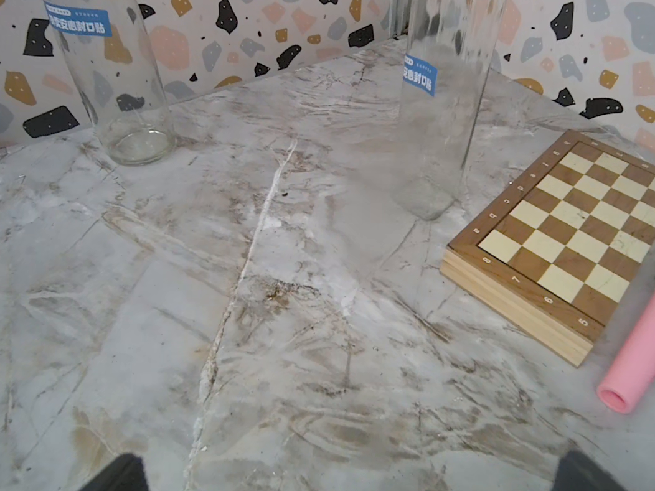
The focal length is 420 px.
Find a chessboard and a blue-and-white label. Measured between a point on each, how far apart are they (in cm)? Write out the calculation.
Chessboard: pixel (548, 252), depth ≈ 33.3 cm
Blue-and-white label: pixel (88, 22), depth ≈ 34.8 cm
Gap across the image ≈ 41.6 cm
Depth gap = 34.8 − 33.3 = 1.5 cm
Distance = √(gap across the image² + depth gap²) = √(41.6² + 1.5²) = 41.6 cm
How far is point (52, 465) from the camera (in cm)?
24.8
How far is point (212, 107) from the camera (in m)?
0.530
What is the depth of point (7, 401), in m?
0.273
